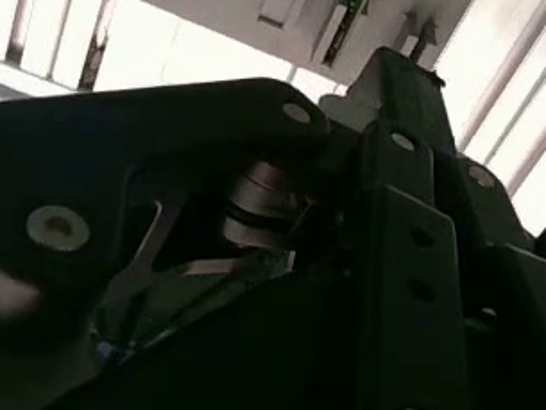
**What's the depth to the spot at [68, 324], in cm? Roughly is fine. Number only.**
8

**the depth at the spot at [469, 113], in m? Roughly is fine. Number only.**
0.37

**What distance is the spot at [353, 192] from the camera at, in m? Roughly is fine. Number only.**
0.11

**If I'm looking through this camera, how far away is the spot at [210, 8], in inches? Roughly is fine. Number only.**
14

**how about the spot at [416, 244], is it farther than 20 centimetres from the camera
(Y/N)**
N

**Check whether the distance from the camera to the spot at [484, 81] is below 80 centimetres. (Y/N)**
Y

